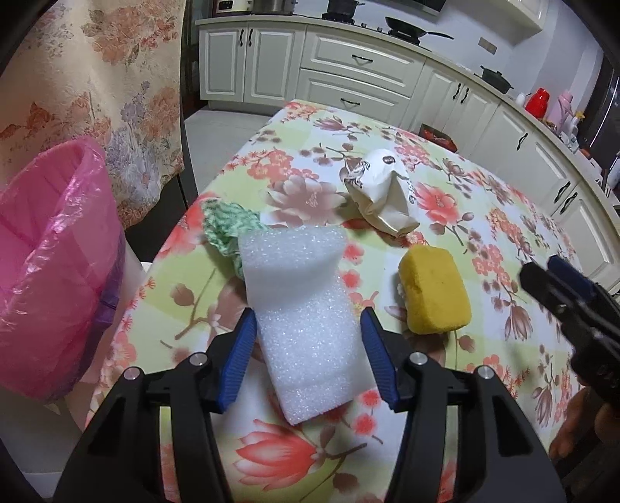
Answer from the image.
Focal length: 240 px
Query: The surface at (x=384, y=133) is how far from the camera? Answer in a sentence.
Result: The camera sees the surface at (x=384, y=133) at a depth of 34.4 centimetres.
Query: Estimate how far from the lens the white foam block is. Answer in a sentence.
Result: The camera sees the white foam block at a depth of 11.1 centimetres.
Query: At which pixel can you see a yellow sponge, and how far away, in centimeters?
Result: (x=433, y=296), 14.6 centimetres
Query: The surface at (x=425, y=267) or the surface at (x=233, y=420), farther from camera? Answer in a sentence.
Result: Between the surface at (x=425, y=267) and the surface at (x=233, y=420), the more distant from the lens is the surface at (x=425, y=267).
